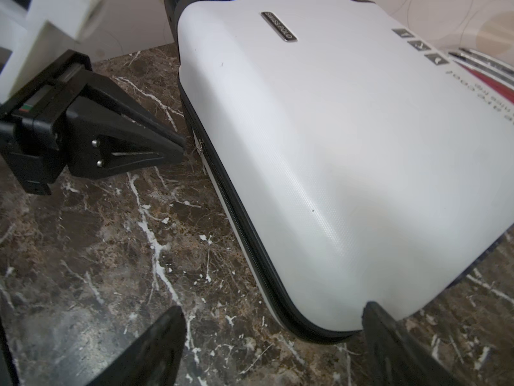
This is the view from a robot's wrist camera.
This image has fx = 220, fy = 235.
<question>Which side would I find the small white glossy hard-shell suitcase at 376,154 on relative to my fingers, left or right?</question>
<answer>Right</answer>
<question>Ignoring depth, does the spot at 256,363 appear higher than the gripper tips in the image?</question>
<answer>No</answer>
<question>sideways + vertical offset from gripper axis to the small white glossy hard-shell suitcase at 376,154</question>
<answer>Right: 0.067 m and up: 0.044 m</answer>
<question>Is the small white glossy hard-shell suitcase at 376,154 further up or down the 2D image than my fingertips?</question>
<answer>Up</answer>
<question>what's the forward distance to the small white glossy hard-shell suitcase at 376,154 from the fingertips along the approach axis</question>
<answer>Roughly 0.078 m</answer>
